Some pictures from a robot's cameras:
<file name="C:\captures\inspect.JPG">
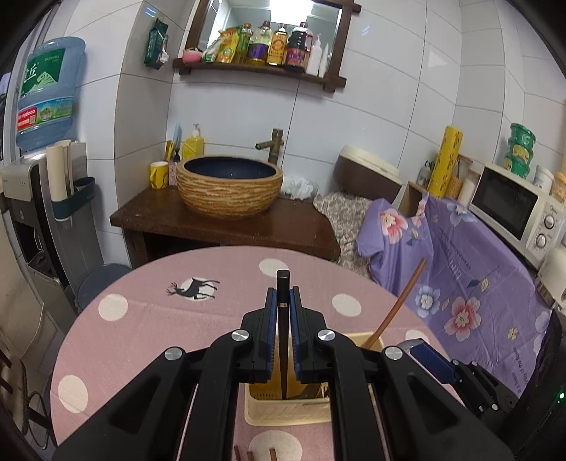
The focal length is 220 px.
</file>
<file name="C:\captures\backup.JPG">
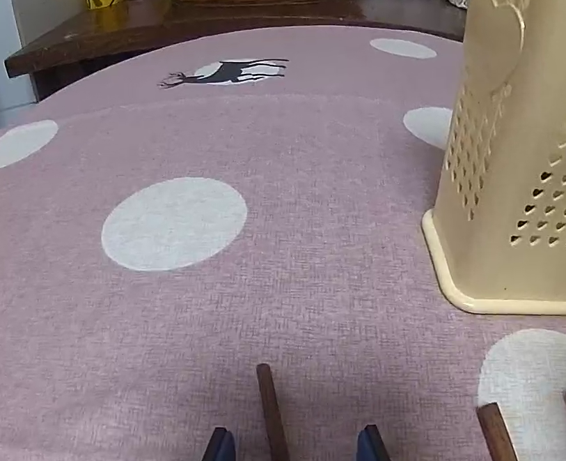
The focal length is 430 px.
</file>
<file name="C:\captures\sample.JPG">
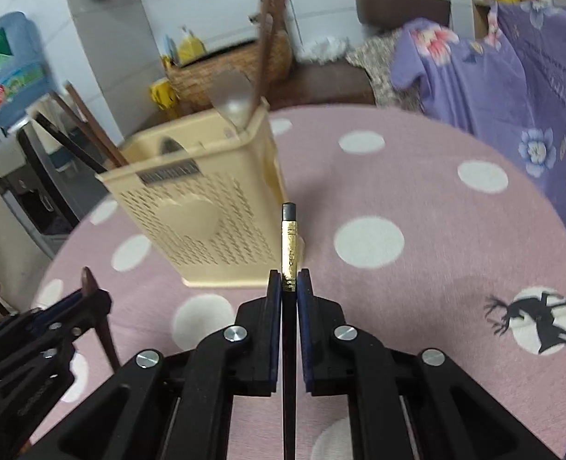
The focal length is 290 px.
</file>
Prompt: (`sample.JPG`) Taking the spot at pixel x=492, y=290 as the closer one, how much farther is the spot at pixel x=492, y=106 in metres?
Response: 0.270

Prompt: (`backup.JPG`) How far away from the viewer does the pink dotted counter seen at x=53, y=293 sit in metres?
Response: 0.167

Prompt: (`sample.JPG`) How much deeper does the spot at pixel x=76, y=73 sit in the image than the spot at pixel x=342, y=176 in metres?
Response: 0.286

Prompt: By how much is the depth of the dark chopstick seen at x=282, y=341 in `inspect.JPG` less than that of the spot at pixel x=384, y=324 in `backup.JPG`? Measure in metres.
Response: 0.023

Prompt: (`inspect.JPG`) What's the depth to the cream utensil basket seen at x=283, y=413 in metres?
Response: 0.168

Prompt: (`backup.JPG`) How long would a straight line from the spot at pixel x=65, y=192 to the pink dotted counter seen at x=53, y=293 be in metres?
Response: 0.082

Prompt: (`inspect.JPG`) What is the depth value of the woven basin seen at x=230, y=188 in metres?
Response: 0.586

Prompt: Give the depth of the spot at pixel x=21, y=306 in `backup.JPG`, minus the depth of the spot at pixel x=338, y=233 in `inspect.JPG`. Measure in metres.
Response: -0.589

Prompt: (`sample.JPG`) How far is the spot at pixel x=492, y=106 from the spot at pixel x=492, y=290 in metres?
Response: 0.513

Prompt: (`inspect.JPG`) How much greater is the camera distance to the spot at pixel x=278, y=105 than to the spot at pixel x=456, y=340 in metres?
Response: 0.331

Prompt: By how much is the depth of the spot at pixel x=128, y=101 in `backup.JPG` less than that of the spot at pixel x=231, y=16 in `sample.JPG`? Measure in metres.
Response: 0.507

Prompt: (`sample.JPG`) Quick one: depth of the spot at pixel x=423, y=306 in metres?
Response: 0.212

